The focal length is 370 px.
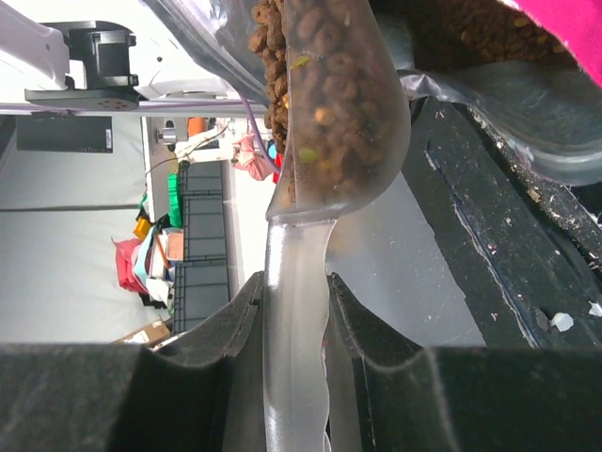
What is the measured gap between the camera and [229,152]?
1.51 meters

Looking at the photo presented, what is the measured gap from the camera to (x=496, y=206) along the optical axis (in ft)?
1.09

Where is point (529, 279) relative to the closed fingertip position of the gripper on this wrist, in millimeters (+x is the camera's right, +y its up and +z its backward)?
(188, -21, -151)

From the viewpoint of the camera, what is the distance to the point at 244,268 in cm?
258.9

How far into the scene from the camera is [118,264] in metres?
2.62

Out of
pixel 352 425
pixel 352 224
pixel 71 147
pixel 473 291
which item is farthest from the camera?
pixel 71 147

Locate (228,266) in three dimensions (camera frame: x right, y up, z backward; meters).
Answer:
(-0.514, -0.260, -2.588)

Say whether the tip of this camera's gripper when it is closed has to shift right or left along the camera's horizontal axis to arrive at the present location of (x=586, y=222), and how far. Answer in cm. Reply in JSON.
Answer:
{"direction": "right", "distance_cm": 19.8}

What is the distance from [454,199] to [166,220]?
109.79 inches

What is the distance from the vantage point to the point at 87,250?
9.654ft

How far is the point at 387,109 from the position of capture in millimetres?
110

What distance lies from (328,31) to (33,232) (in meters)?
3.62

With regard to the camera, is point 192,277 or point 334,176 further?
point 192,277

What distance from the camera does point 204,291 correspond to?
245.0 centimetres

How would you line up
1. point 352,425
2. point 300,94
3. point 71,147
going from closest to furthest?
point 352,425 < point 300,94 < point 71,147

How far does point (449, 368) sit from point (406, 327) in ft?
1.63

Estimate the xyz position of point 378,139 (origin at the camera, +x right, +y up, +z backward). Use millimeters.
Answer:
(23, 27, -112)

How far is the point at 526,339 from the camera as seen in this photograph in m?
0.30

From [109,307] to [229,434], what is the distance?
2.99m

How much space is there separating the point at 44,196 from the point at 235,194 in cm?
173.0

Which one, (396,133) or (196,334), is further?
(396,133)

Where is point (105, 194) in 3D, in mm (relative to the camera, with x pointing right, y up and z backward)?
(-1762, 318, -3299)

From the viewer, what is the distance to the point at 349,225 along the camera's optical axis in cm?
70.4

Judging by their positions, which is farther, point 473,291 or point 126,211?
point 126,211

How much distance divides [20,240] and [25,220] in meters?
0.21

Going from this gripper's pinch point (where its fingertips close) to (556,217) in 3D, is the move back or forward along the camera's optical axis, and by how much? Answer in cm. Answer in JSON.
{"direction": "forward", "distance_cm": 12.6}

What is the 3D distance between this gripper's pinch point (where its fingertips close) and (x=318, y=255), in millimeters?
31
